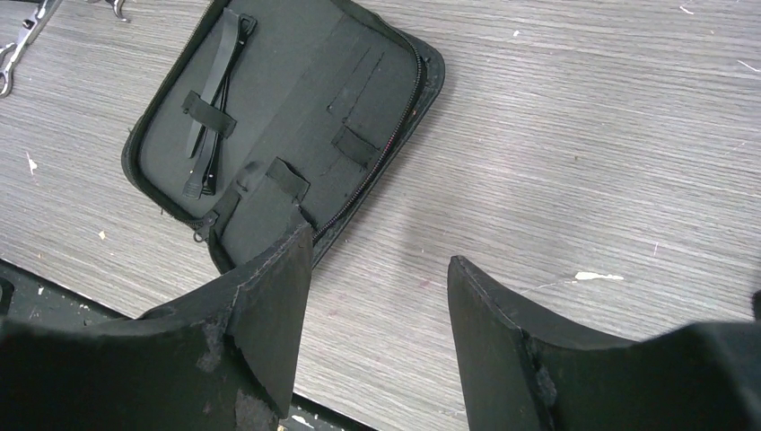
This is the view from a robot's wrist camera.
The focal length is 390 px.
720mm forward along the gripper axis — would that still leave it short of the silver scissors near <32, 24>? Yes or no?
no
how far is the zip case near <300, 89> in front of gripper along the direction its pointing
Around 17.2cm forward.
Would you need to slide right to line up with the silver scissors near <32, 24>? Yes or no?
no
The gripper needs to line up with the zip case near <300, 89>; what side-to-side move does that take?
Should be 5.9cm to the left.
